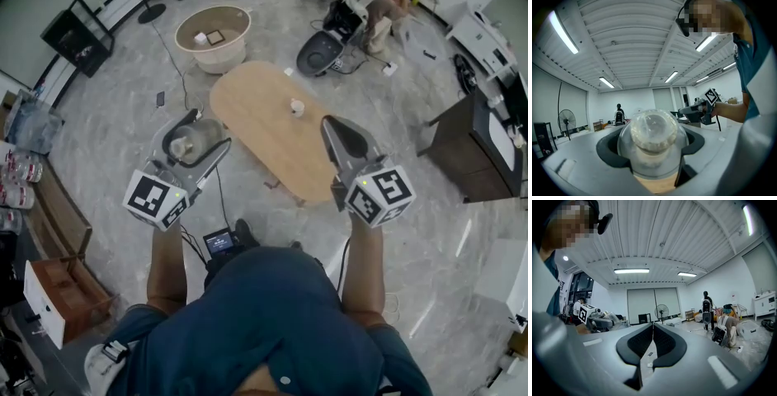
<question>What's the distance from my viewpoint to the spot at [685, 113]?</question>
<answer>0.24 m.</answer>
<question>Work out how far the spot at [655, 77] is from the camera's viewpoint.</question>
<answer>3.34 m.</answer>
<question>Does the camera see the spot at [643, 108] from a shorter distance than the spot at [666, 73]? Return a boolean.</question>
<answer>False</answer>
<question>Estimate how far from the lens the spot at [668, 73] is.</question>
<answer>3.14 m.</answer>
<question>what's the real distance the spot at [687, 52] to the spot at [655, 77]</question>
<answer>2.12 m.</answer>
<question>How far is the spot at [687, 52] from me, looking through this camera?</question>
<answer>1.64 m.</answer>
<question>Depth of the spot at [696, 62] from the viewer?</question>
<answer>2.26 m.</answer>
